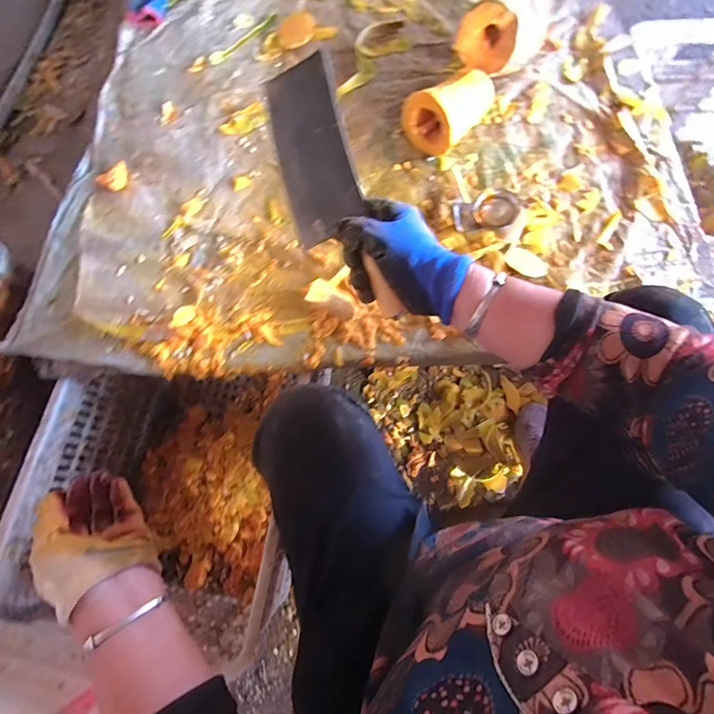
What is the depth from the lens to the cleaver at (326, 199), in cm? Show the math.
Edge pixels: (307, 56), (389, 316)
True size across the view ≈ 27.7 cm
Size in pixels = √((389 - 307)² + (316 - 56)²) = 273 px
Focal length ≈ 400 px
Distance from the camera = focal length · true size / size in pixels = 400 · 27.7 / 273 = 40.6 cm
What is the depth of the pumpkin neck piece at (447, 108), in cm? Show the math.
Edge pixels: (402, 130), (495, 94)
True size across the view ≈ 16.2 cm
Size in pixels = √((495 - 402)² + (130 - 94)²) = 100 px
Distance from the camera = focal length · true size / size in pixels = 400 · 16.2 / 100 = 64.8 cm
